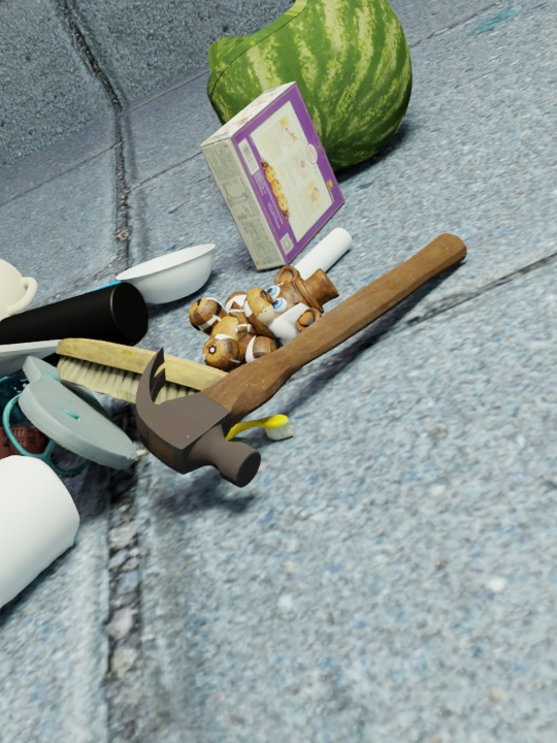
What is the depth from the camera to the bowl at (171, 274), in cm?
100.3
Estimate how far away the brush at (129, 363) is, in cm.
75.2
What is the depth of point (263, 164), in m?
0.950
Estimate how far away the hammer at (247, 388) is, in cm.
68.3
